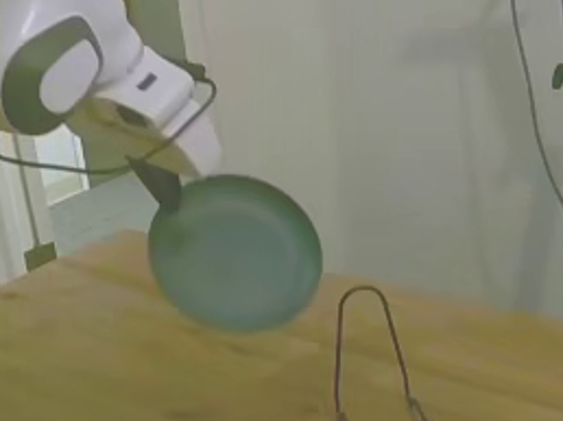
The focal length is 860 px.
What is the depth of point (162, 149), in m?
0.841
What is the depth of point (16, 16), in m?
0.706
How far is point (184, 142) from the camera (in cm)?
80.6
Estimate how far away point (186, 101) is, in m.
0.812
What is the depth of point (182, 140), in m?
0.804
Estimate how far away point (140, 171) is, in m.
0.929
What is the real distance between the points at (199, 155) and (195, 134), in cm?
2.3
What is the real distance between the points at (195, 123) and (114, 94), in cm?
8.0
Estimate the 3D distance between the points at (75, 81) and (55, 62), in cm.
2.9
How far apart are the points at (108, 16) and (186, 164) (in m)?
0.164
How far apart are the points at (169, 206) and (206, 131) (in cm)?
15.7
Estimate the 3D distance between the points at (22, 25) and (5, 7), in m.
0.025
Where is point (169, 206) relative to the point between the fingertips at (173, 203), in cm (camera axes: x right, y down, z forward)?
-0.3, 0.1, -1.8
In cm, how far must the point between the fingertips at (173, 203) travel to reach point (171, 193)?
3.1
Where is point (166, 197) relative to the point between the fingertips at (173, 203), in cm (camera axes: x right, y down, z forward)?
-0.4, -1.0, -3.2
